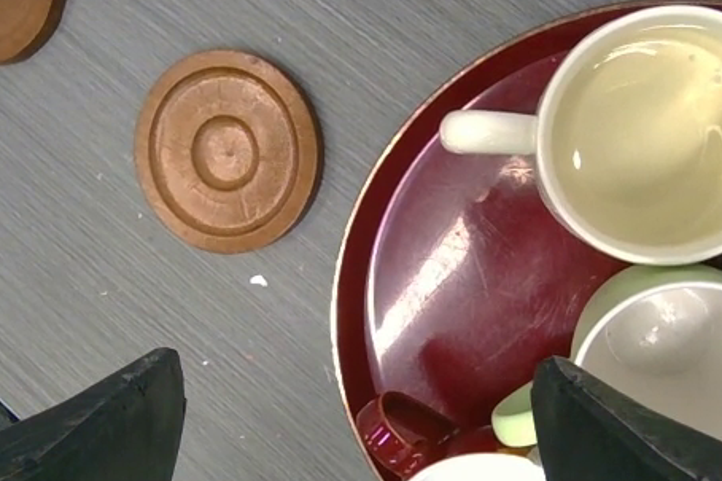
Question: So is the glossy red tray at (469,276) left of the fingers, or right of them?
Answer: Right.

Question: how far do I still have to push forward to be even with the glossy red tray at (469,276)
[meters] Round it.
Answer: ~0.15 meters.

